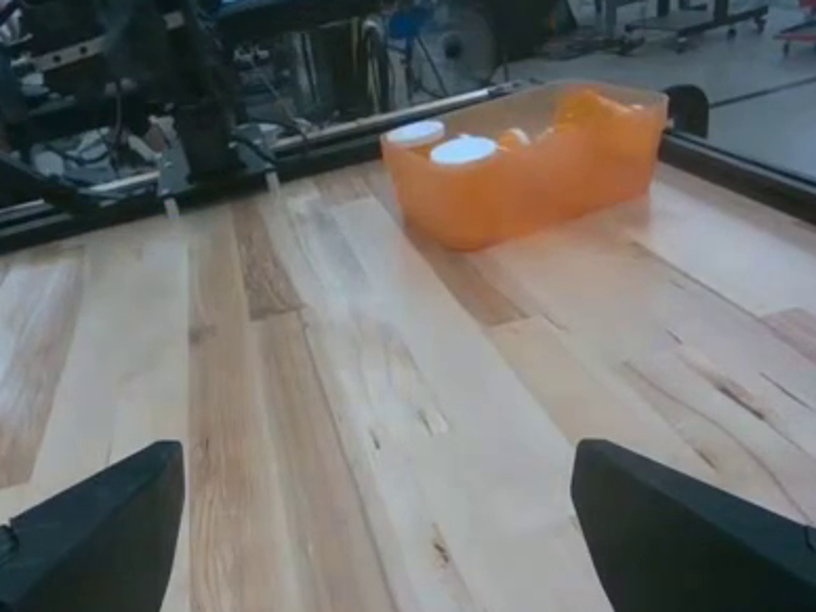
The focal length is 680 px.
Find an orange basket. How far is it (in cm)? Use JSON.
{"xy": [549, 152], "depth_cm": 47.3}
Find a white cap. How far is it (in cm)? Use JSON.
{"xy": [419, 133], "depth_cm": 53.0}
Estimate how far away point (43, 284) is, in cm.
61.1
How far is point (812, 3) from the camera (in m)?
3.810
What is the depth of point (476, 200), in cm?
47.8
